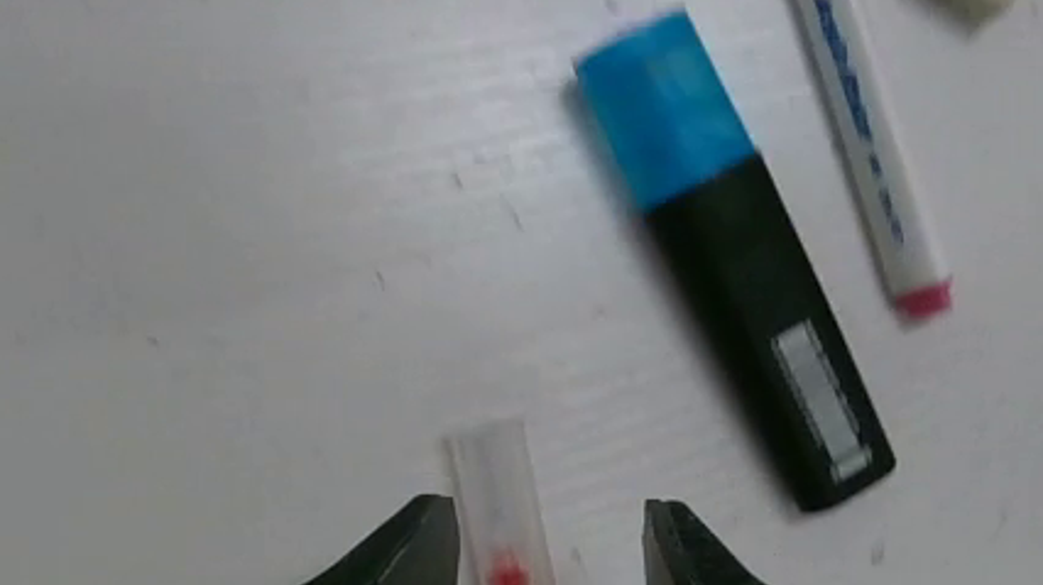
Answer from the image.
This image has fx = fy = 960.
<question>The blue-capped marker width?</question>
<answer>2.5cm or so.</answer>
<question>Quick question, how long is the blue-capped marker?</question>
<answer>Best guess, 10.4cm.</answer>
